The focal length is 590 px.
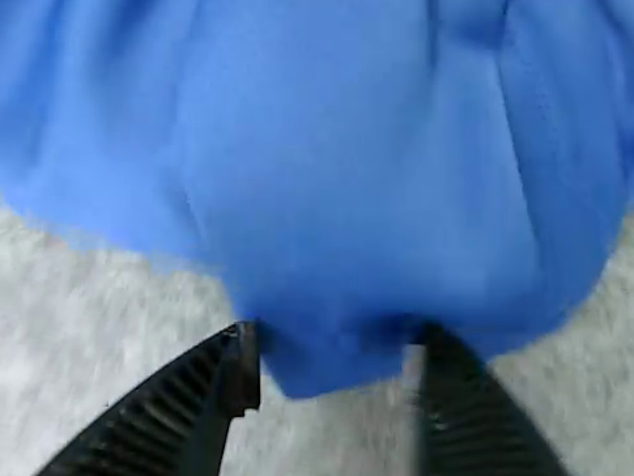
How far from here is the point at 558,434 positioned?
173 mm

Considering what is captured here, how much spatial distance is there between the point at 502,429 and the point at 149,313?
0.320 ft

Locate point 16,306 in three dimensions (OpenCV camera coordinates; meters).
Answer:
(-0.080, 0.018, 0.155)

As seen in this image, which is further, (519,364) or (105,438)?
(519,364)

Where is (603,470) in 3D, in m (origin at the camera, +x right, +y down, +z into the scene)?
(0.082, 0.066, 0.175)

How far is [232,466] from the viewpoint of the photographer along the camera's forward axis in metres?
0.17

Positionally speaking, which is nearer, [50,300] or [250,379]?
[250,379]

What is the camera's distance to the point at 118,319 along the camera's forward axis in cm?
15.8

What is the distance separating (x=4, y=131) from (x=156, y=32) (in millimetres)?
42

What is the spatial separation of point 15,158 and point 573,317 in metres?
0.15

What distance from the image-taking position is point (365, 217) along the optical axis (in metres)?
0.12

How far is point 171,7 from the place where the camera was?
127 mm

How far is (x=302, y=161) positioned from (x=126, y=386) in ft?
0.27

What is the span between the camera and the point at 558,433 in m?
0.17

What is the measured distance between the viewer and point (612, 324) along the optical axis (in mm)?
171

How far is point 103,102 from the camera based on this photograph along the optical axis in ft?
0.42

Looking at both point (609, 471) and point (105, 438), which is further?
point (609, 471)

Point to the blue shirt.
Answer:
[336,158]
